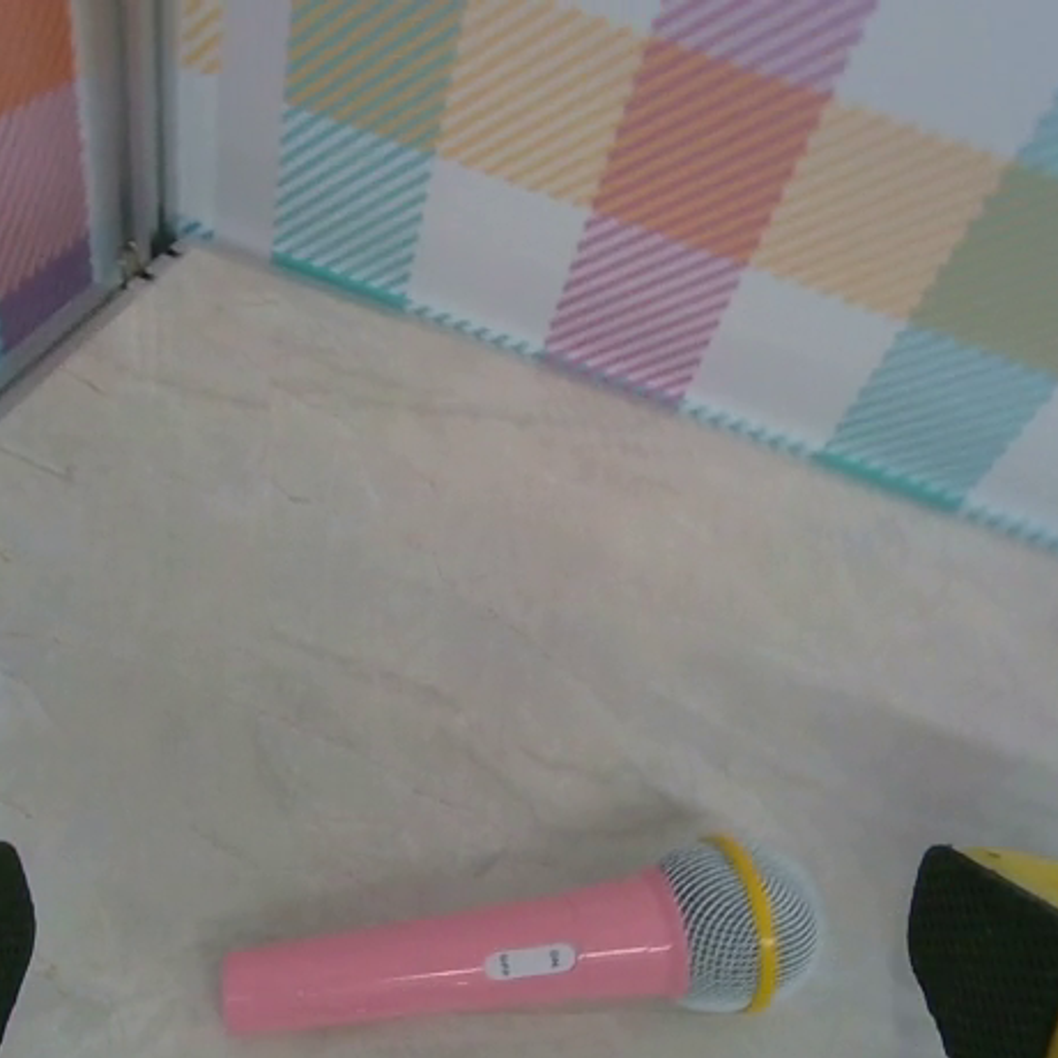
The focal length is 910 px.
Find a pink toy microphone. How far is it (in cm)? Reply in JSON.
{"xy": [511, 955], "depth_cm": 25.5}
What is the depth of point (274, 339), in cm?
46.4
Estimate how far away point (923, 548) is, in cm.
46.7
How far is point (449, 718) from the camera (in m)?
0.340
